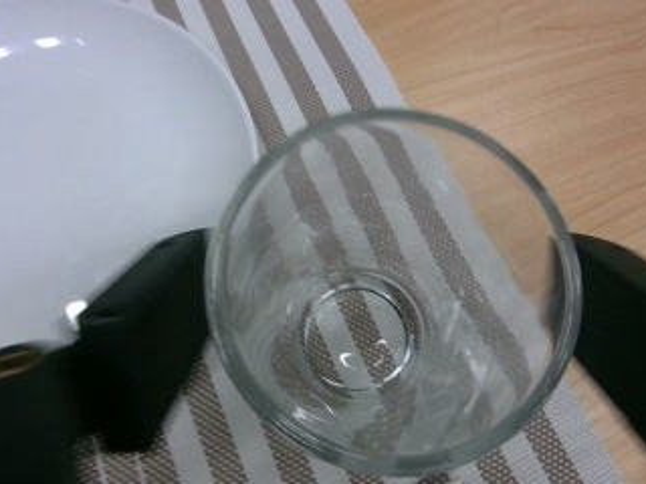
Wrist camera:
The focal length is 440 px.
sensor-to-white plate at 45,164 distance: 199 mm
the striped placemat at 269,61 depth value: 222 mm
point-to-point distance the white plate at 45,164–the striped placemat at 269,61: 114 mm
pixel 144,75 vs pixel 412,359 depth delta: 41 mm
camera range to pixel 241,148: 187 mm
